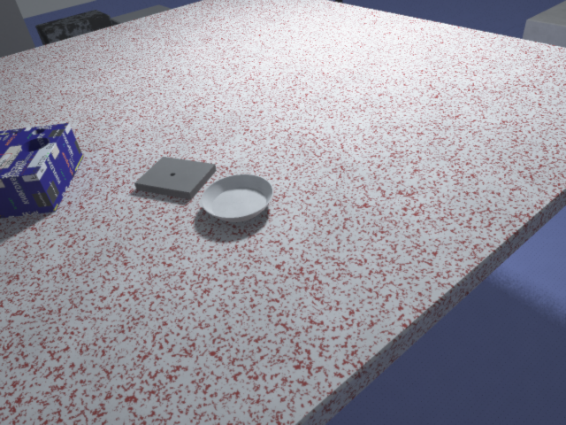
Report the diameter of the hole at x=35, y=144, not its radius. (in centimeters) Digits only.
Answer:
3.2
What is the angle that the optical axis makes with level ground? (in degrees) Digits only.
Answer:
38
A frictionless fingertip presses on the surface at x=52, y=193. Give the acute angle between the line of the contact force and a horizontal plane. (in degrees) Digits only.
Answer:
0
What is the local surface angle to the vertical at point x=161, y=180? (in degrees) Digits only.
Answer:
90
